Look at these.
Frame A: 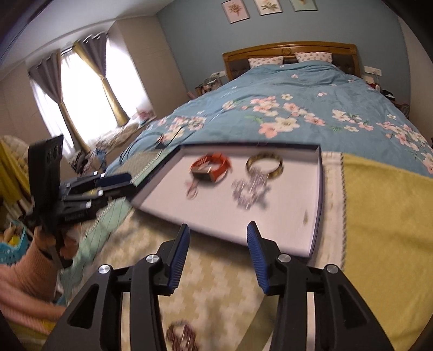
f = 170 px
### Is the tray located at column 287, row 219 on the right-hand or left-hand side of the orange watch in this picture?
Right

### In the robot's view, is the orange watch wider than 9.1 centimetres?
No

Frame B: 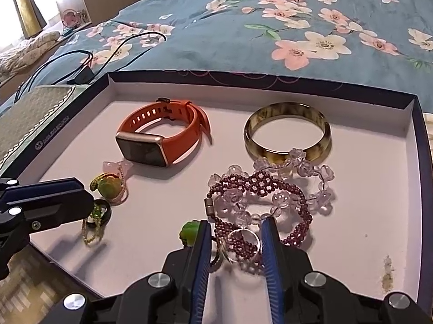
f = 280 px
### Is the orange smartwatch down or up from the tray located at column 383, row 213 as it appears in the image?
Up

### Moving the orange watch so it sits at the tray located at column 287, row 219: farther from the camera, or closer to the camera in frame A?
Closer

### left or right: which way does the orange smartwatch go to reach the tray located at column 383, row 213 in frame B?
Right

